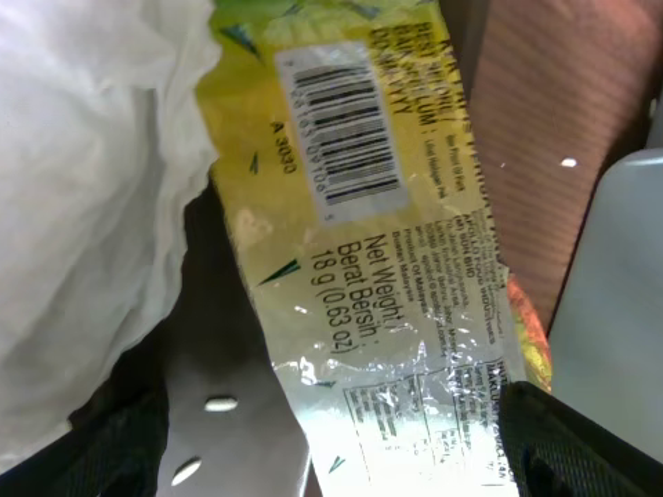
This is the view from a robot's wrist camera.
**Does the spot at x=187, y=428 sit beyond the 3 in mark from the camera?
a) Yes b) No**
a)

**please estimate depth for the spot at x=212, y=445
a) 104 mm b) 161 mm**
a)

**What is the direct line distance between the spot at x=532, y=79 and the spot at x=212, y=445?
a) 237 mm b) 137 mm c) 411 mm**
b)

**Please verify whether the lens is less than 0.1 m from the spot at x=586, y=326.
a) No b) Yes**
a)

